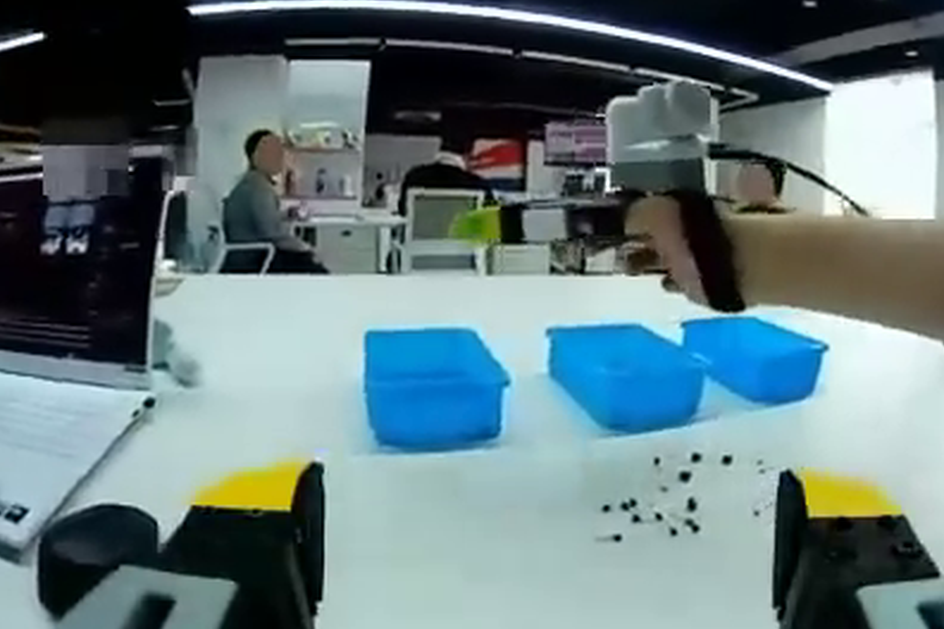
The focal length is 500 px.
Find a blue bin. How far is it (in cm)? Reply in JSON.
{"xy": [435, 384], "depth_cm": 38.4}
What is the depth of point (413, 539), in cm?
25.7
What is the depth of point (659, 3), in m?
3.499
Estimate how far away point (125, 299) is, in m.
0.361
